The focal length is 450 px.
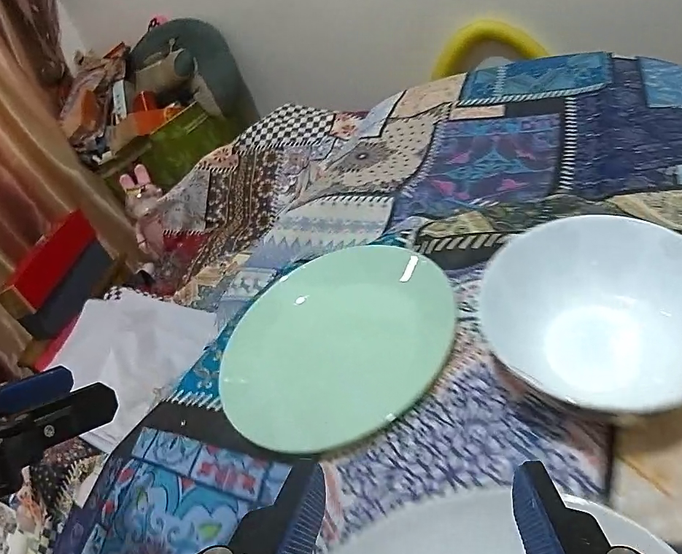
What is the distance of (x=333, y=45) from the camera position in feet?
4.827

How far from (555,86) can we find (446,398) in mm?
590

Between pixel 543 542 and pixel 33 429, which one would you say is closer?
pixel 543 542

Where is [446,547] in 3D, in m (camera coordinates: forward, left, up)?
(0.165, -0.043, -0.116)

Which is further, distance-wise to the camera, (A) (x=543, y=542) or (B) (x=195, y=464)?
(B) (x=195, y=464)

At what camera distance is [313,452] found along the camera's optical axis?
0.266 m

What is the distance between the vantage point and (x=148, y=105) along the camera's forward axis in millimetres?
1502

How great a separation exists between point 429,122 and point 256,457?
1.979 feet

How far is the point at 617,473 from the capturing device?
0.165 meters

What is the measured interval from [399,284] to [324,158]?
1.955 ft

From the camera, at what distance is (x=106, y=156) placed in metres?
1.494

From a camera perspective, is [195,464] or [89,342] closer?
[195,464]

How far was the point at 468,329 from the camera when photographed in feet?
0.910

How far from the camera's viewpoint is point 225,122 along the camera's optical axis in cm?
164.2

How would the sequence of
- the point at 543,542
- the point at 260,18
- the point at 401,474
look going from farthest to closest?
the point at 260,18 > the point at 401,474 > the point at 543,542

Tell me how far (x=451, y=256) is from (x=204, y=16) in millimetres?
1693

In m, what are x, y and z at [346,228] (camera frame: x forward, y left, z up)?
(0.585, -0.007, 0.063)

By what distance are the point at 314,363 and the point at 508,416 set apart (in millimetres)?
154

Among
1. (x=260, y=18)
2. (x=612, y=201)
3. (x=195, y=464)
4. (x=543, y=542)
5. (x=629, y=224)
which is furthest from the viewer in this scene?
(x=260, y=18)

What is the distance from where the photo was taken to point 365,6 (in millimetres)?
1333

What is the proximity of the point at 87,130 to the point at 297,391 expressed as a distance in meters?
1.720

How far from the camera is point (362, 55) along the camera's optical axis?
4.802ft

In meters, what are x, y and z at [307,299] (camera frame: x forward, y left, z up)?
(0.379, 0.028, -0.019)
